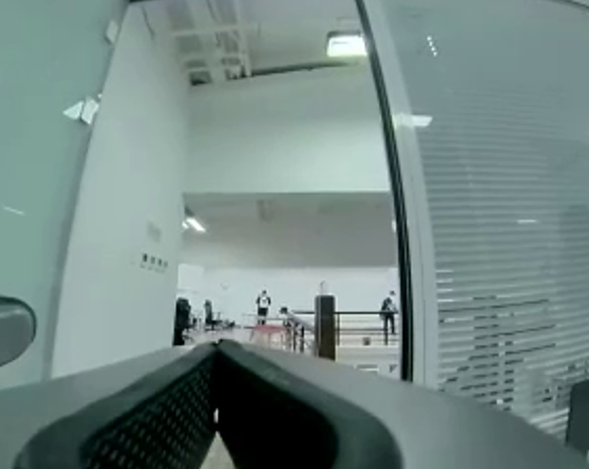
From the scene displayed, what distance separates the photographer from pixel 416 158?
2.900ft

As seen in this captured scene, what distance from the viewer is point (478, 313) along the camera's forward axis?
0.814 m

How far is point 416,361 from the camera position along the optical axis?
2.580 ft

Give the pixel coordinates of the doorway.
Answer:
[286, 214]

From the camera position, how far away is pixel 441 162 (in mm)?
886

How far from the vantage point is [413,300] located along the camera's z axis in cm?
81.7

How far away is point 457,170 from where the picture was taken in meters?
0.885

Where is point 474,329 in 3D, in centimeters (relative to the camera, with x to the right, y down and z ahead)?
(47.0, 25.3, 80.5)

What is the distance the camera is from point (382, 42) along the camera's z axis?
963 millimetres

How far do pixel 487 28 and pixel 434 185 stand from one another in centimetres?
73.3

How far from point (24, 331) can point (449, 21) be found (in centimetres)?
140.5

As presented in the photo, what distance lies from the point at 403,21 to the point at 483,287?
0.905 metres

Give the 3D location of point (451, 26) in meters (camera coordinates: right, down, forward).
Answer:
(0.617, -0.731, 0.997)

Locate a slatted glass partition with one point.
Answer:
(537, 235)

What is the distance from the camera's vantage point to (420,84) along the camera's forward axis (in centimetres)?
93.4
